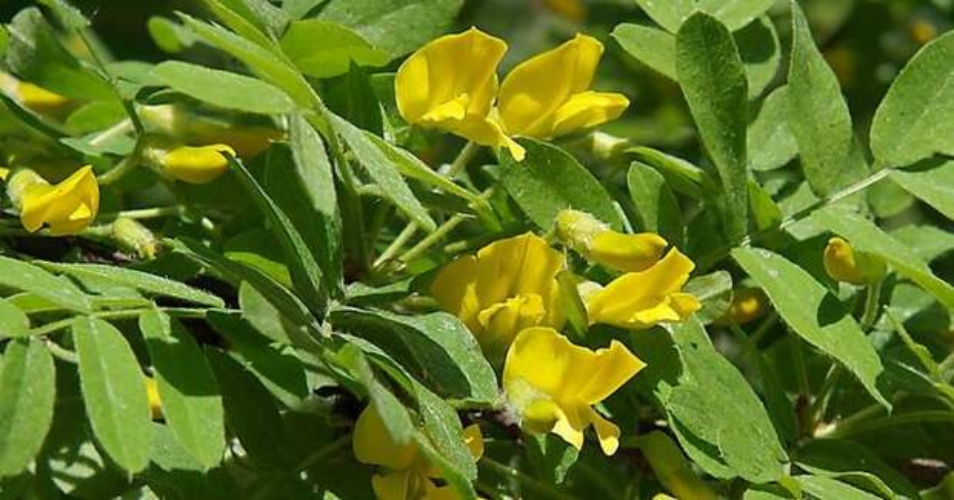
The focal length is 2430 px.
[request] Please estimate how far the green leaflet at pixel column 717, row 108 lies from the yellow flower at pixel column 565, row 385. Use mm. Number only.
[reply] 51
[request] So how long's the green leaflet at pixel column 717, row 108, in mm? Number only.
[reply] 32
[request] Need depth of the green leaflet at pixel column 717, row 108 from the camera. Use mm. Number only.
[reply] 340
